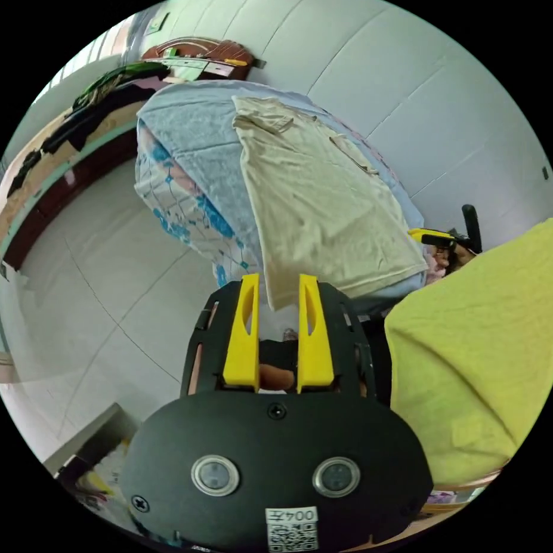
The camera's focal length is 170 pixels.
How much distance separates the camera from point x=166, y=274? Measured from the camera, point x=166, y=274 is 101.3 centimetres away.
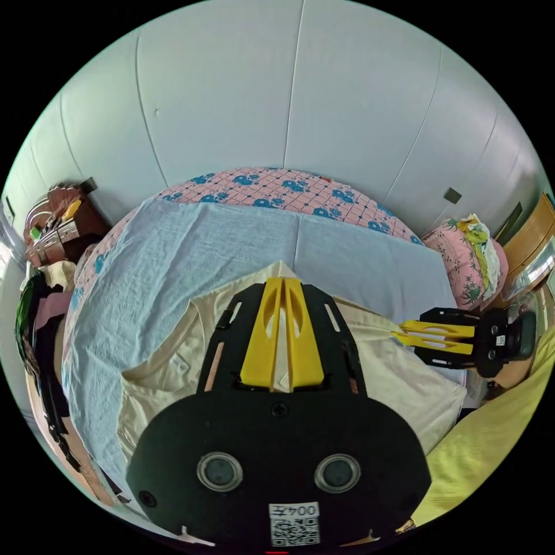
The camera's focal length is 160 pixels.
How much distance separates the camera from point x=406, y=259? Measured from the camera, point x=406, y=259 is 47.5 centimetres away.
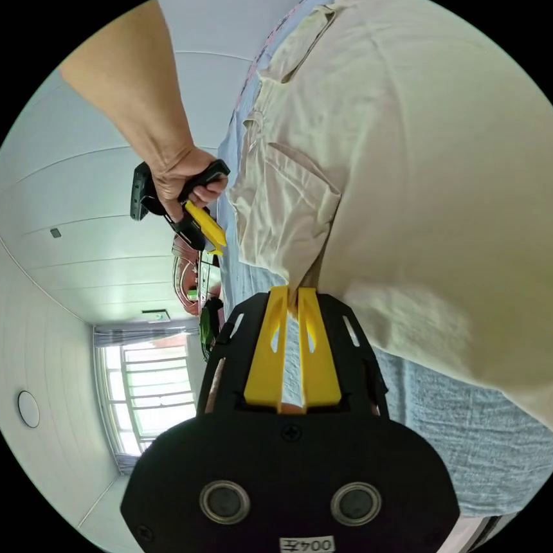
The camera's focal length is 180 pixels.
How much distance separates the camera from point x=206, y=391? Measured from the camera, point x=206, y=391 is 6.1 centimetres away.
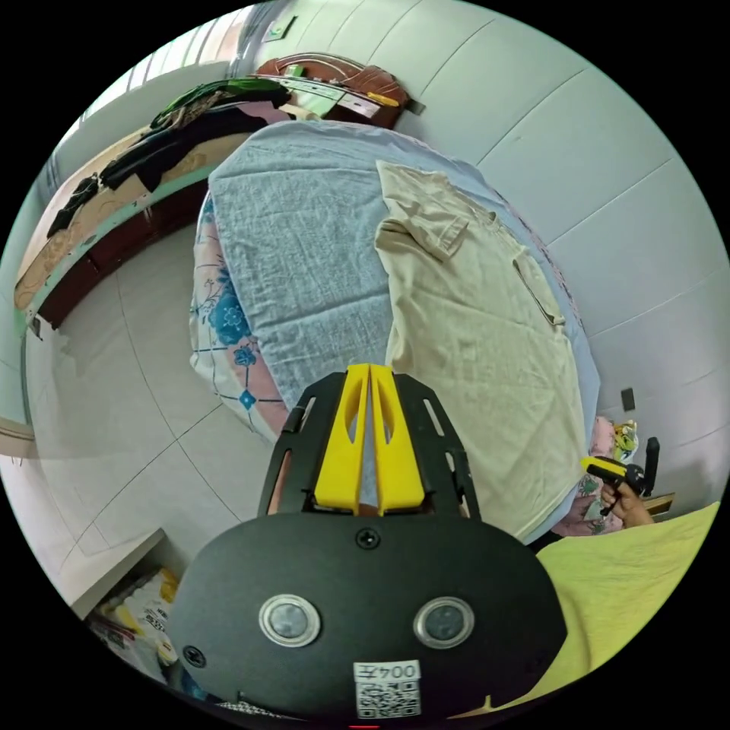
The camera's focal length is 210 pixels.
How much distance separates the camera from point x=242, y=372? Measured from the camera, point x=242, y=372 is 18.5 centimetres away.
